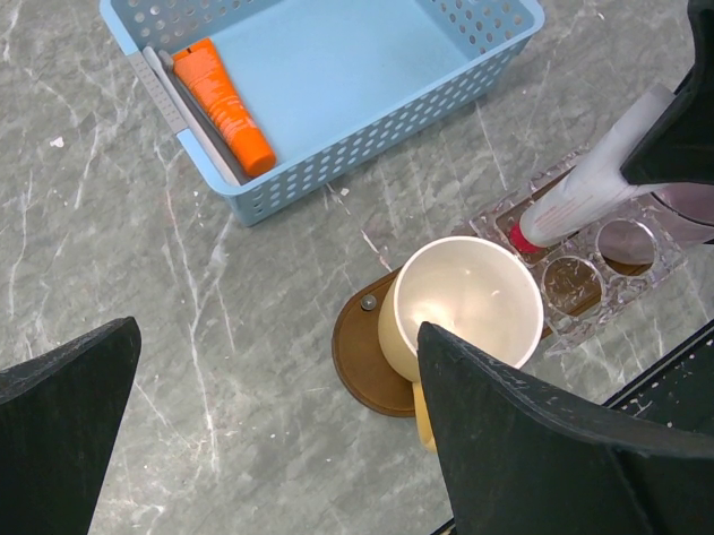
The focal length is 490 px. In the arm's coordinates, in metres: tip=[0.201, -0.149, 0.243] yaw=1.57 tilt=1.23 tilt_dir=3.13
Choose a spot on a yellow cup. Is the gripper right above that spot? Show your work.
Yellow cup: pixel (465, 287)
Going straight down, the gripper lands at: (279, 401)
Gap right in the picture ≈ 0.114 m
Gap up in the picture ≈ 0.060 m
Picture right, in the arm's axes = (cos(yaw), sin(yaw)) = (cos(1.57), sin(1.57)) = (0.001, 1.000)
Picture up, in the arm's axes = (-sin(yaw), cos(yaw)) = (-1.000, 0.001)
Move = gap right × picture right + gap up × picture up = 0.114 × (0.001, 1.000) + 0.060 × (-1.000, 0.001) = (-0.060, 0.114) m
New position = tip + move = (0.201, -0.149) + (-0.060, 0.114) = (0.141, -0.035) m
Length of the move = √((-0.060)² + 0.114²) = 0.129 m
Lined up (within 0.02 m)? 0.129 ≥ 0.02, so no
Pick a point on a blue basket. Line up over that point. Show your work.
Blue basket: pixel (352, 70)
Going straight down, the gripper lands at: (279, 401)
Gap right in the picture ≈ 0.063 m
Gap up in the picture ≈ 0.300 m
Picture right, in the arm's axes = (cos(yaw), sin(yaw)) = (cos(1.57), sin(1.57)) = (0.001, 1.000)
Picture up, in the arm's axes = (-sin(yaw), cos(yaw)) = (-1.000, 0.001)
Move = gap right × picture right + gap up × picture up = 0.063 × (0.001, 1.000) + 0.300 × (-1.000, 0.001) = (-0.300, 0.063) m
New position = tip + move = (0.201, -0.149) + (-0.300, 0.063) = (-0.099, -0.086) m
Length of the move = √((-0.300)² + 0.063²) = 0.307 m
Lined up before the move (within 0.02 m)? 0.307 ≥ 0.02, so no
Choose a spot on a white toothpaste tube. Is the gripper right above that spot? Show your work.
White toothpaste tube: pixel (592, 189)
Going straight down, the gripper lands at: (279, 401)
Gap right in the picture ≈ 0.175 m
Gap up in the picture ≈ 0.105 m
Picture right, in the arm's axes = (cos(yaw), sin(yaw)) = (cos(1.57), sin(1.57)) = (0.001, 1.000)
Picture up, in the arm's axes = (-sin(yaw), cos(yaw)) = (-1.000, 0.001)
Move = gap right × picture right + gap up × picture up = 0.175 × (0.001, 1.000) + 0.105 × (-1.000, 0.001) = (-0.105, 0.175) m
New position = tip + move = (0.201, -0.149) + (-0.105, 0.175) = (0.096, 0.026) m
Length of the move = √((-0.105)² + 0.175²) = 0.204 m
Lined up (within 0.02 m)? 0.204 ≥ 0.02, so no
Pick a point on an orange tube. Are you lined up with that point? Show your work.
Orange tube: pixel (199, 68)
Going straight down, the gripper lands at: (279, 401)
Gap right in the picture ≈ -0.077 m
Gap up in the picture ≈ 0.287 m
Picture right, in the arm's axes = (cos(yaw), sin(yaw)) = (cos(1.57), sin(1.57)) = (0.001, 1.000)
Picture up, in the arm's axes = (-sin(yaw), cos(yaw)) = (-1.000, 0.001)
Move = gap right × picture right + gap up × picture up = -0.077 × (0.001, 1.000) + 0.287 × (-1.000, 0.001) = (-0.287, -0.077) m
New position = tip + move = (0.201, -0.149) + (-0.287, -0.077) = (-0.086, -0.226) m
Length of the move = √((-0.287)² + (-0.077)²) = 0.297 m
Lined up (within 0.02 m)? 0.297 ≥ 0.02, so no
